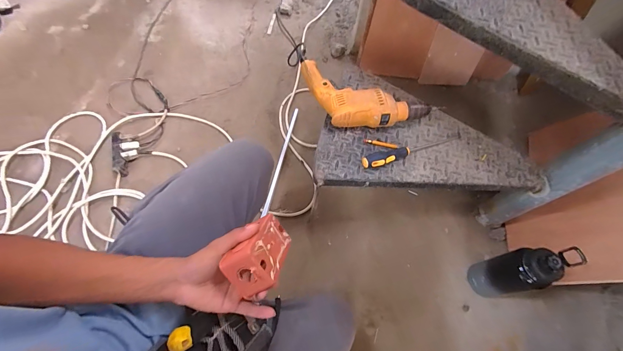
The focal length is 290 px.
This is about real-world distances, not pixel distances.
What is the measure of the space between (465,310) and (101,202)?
1001 millimetres

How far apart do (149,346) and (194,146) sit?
2.058 feet

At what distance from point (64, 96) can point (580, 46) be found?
53.15 inches

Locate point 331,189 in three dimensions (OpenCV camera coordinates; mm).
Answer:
(57, 40, 836)

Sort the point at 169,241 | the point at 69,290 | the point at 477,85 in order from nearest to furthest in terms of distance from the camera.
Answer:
the point at 69,290 < the point at 169,241 < the point at 477,85

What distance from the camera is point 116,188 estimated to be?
79.3 cm

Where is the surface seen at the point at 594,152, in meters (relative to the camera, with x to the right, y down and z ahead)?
(0.509, -0.041, 0.522)

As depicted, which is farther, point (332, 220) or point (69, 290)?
point (332, 220)

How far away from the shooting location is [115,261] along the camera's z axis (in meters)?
0.356

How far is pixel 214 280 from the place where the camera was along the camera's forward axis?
380 millimetres

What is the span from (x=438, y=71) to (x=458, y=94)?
16.2 cm

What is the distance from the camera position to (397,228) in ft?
2.688

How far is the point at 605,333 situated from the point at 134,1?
6.265 ft

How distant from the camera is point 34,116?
2.958 ft

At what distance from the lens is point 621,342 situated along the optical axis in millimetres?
748

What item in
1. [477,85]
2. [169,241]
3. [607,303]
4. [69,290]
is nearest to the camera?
[69,290]

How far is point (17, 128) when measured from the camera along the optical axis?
2.850 ft

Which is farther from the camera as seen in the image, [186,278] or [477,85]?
[477,85]

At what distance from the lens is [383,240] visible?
804mm

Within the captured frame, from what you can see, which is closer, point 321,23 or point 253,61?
point 253,61

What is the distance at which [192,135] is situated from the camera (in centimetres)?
91.4

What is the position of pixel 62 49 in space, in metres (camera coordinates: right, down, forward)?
(-0.890, -0.448, 1.034)

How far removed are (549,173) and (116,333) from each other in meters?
0.830
